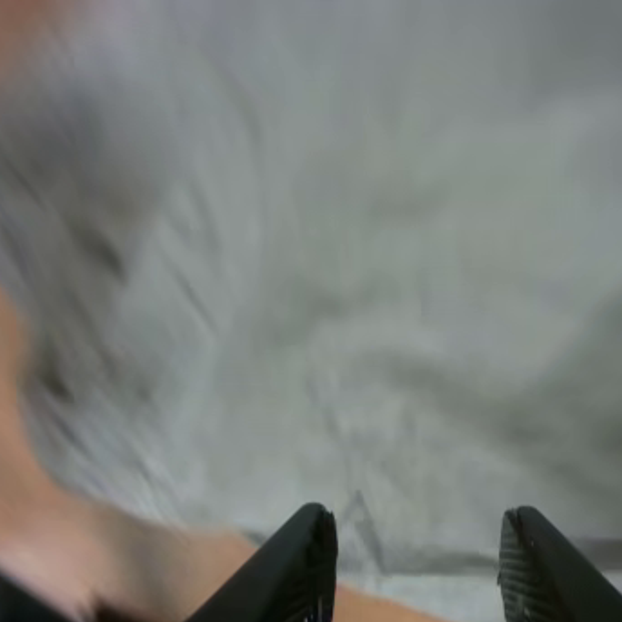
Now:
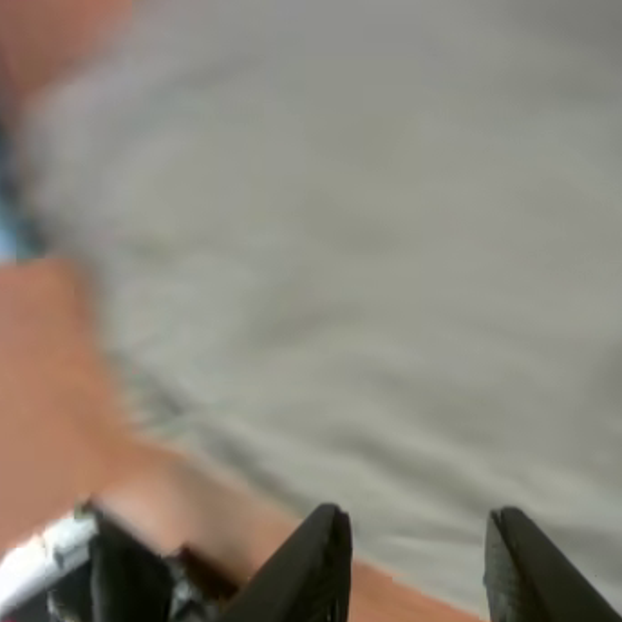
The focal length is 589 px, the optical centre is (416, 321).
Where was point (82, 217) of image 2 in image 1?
[5, 226]
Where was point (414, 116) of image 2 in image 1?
[429, 114]
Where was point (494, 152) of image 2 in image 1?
[518, 153]
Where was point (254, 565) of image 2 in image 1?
[186, 614]
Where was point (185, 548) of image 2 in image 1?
[99, 601]
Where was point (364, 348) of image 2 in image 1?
[347, 364]
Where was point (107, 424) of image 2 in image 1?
[13, 461]
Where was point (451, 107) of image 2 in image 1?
[472, 105]
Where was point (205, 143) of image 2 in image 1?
[173, 143]
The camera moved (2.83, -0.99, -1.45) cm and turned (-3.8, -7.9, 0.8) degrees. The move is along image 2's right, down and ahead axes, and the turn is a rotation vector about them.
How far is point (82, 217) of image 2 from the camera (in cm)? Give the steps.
Same point in image 1: (5, 226)
Lens distortion: small
Corrected for the turn = (5, 226) rotated by (3.8, 7.9, -0.8) degrees = (110, 200)
Parallax in x = 110 - 82 = 28 px
Pixels from centre = 110 - 416 = -306 px
Depth = (focal length * move right - pixels from centre * move ahead) / parallax = (589 * 2.83 - (-306) * (-1.45)) / 28 = (1666.87 - 443.7) / 28 = 1223.17 / 28 = 43.7 cm
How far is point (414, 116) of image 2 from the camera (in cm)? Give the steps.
Same point in image 1: (429, 114)
Lens distortion: small
Corrected for the turn = (429, 114) rotated by (3.8, 7.9, -0.8) degrees = (509, 65)
Parallax in x = 509 - 414 = 95 px
Pixels from centre = 509 - 416 = 93 px
Depth = (focal length * move right - pixels from centre * move ahead) / parallax = (589 * 2.83 - 93 * (-1.45)) / 95 = (1666.87 - (-134.85)) / 95 = 1801.72 / 95 = 19.0 cm
